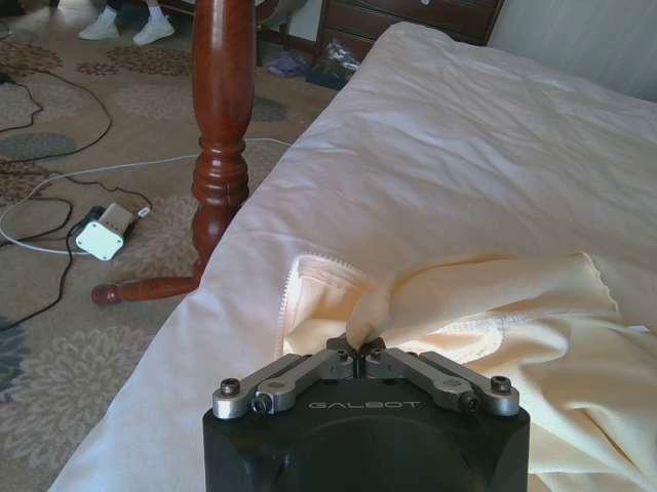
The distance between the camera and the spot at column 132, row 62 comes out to two hundred thirty-seven centimetres.
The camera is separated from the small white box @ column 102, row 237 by one hundred nine centimetres.
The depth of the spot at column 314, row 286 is thirty centimetres.
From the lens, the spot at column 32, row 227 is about one hundred seventeen centimetres away.
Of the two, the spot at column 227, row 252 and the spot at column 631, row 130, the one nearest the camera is the spot at column 227, row 252.
